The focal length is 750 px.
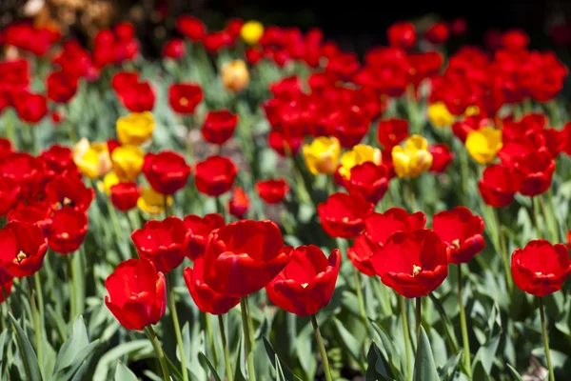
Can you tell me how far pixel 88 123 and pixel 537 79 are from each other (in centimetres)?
289

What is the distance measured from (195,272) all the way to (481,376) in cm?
92

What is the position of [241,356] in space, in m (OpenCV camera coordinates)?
(-0.12, 0.43, 1.95)

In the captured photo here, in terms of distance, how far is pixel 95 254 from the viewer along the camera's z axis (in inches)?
109

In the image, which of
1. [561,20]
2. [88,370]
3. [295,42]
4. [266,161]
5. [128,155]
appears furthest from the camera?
[561,20]

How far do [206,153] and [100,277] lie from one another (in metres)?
2.60

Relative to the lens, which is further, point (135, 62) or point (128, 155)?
point (135, 62)

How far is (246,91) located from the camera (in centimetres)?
578

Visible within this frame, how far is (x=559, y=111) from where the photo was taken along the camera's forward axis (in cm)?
483

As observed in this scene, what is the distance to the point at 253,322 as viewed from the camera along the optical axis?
2471 mm

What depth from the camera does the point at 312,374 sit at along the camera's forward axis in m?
2.35

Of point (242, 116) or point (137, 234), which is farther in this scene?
point (242, 116)

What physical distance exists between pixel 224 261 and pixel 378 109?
1.97m

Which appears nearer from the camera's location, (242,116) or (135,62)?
(242,116)

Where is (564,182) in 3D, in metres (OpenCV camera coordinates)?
(1.28, -0.04, 3.42)

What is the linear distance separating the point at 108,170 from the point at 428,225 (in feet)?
4.19

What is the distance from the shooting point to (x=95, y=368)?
2219mm

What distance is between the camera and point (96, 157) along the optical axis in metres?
2.87

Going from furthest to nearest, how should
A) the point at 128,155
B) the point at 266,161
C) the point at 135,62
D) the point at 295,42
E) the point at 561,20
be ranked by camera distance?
1. the point at 561,20
2. the point at 135,62
3. the point at 295,42
4. the point at 266,161
5. the point at 128,155

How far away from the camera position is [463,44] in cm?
766

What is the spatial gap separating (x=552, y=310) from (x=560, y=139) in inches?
22.7

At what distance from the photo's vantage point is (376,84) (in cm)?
361

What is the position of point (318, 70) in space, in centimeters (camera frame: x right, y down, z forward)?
(26, -93, 584)
